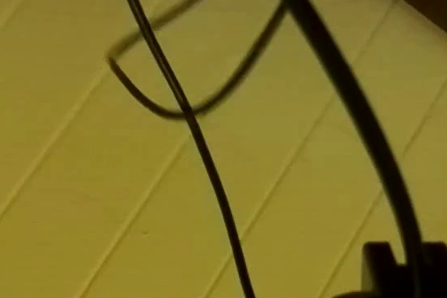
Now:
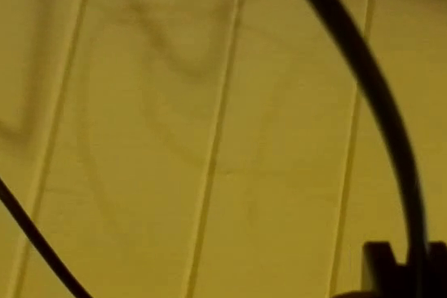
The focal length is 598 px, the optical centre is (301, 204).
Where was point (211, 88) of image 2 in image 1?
[405, 139]
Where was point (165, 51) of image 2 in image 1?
[386, 109]
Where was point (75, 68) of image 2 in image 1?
[336, 103]
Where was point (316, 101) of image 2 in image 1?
out of view
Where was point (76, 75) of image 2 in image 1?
[335, 107]
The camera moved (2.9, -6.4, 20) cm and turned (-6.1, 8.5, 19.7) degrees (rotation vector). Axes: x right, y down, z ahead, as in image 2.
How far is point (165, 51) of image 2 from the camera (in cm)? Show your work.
Same point in image 1: (386, 109)
Lens distortion: small
Without the rotation = (386, 109) rotated by (6.1, -8.5, -19.7) degrees = (251, 36)
Shift in x = 251 - 165 = 86 px
Pixels from centre = 251 - 301 = -50 px
Depth = (focal length * move right - pixels from centre * move ahead) / shift = (598 * 2.9 - (-50) * 20) / 86 = (1734.2 - (-1000)) / 86 = 2734.2 / 86 = 31.8 cm
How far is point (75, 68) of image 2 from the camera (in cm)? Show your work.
Same point in image 1: (336, 103)
Lens distortion: small
Without the rotation = (336, 103) rotated by (6.1, -8.5, -19.7) degrees = (200, 46)
Shift in x = 200 - 75 = 125 px
Pixels from centre = 200 - 301 = -101 px
Depth = (focal length * move right - pixels from centre * move ahead) / shift = (598 * 2.9 - (-101) * 20) / 125 = (1734.2 - (-2020)) / 125 = 3754.2 / 125 = 30.0 cm
